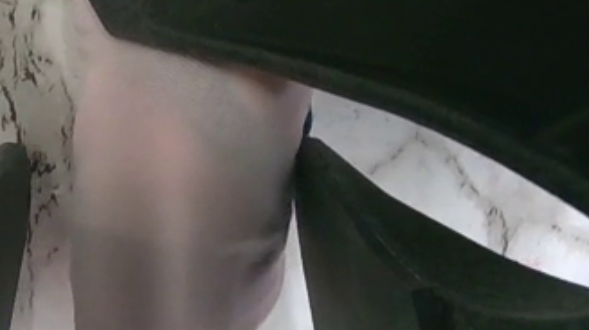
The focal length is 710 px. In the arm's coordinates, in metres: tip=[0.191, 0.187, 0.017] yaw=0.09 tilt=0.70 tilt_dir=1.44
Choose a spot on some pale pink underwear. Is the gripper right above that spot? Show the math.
Pale pink underwear: pixel (182, 141)
Spot straight below the gripper: (161, 156)
Error right in the image ≈ -0.001 m
Error up in the image ≈ 0.012 m
Image right, in the arm's axes = (cos(yaw), sin(yaw)) = (cos(0.09), sin(0.09)) = (0.996, 0.090)
Image up, in the arm's axes = (-sin(yaw), cos(yaw)) = (-0.090, 0.996)
Move = error right · image right + error up · image up = -0.001 · (0.996, 0.090) + 0.012 · (-0.090, 0.996) = (-0.002, 0.012) m
Goal = tip + move = (0.191, 0.187) + (-0.002, 0.012) = (0.189, 0.199) m
Length of the move = √((-0.002)² + 0.012²) = 0.012 m
Lined up (within 0.02 m)? 0.012 < 0.02, so yes
